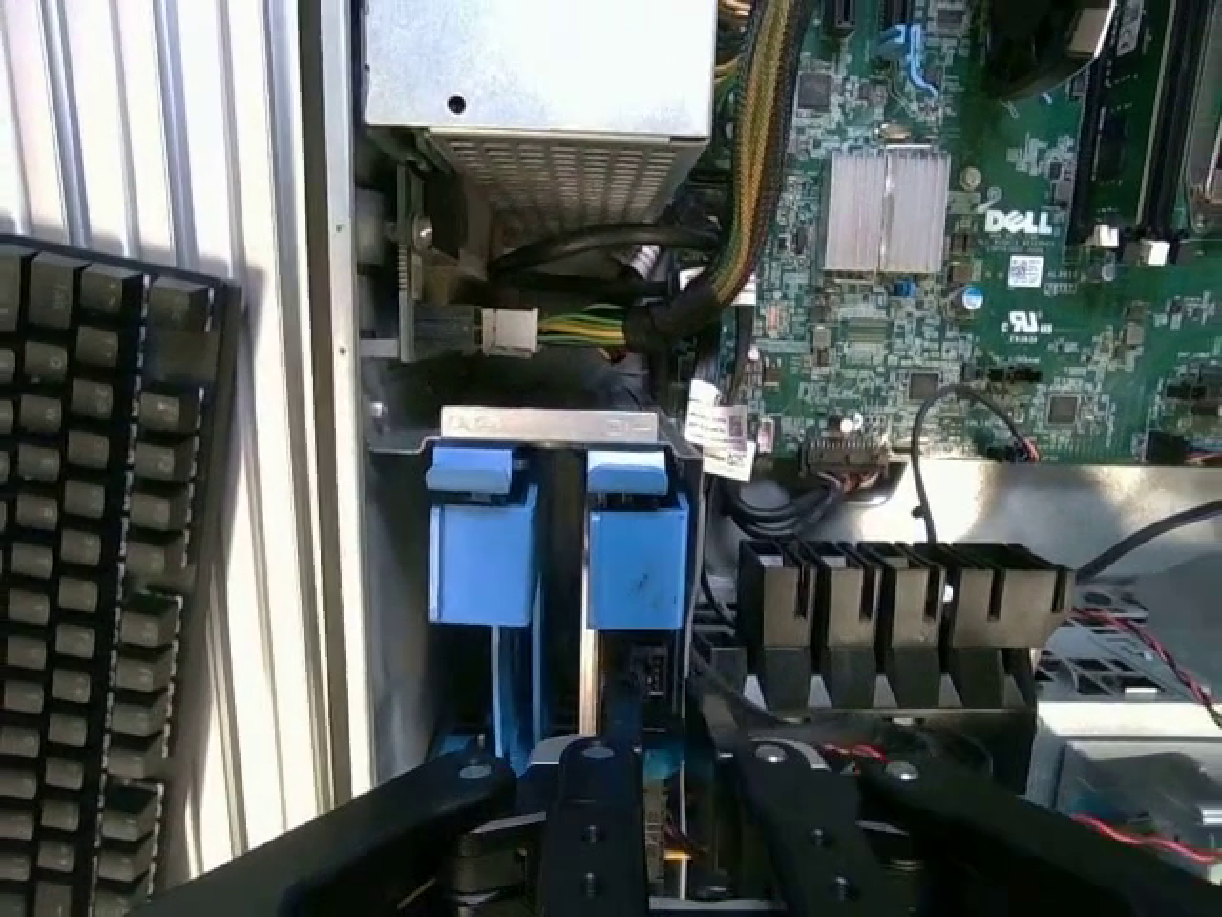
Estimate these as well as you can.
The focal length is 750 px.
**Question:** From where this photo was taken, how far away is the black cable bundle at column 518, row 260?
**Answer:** about 210 mm

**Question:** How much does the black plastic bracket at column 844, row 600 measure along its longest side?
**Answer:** about 53 mm

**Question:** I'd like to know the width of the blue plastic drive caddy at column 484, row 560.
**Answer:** about 21 mm

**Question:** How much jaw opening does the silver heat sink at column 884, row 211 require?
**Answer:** about 44 mm

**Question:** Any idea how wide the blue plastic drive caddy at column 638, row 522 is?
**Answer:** about 21 mm

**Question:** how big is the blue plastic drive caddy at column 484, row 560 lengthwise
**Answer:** about 38 mm

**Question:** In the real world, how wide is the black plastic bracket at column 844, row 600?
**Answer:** about 19 mm

